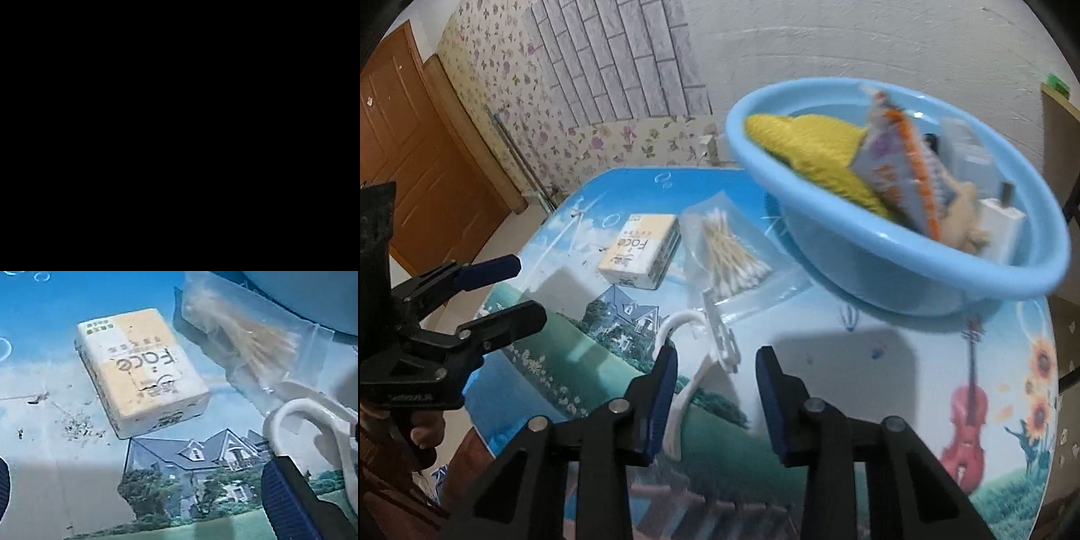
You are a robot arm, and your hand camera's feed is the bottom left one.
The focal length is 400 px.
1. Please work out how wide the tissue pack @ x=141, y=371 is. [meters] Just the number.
0.048
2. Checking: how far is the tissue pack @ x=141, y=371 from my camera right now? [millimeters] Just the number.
188
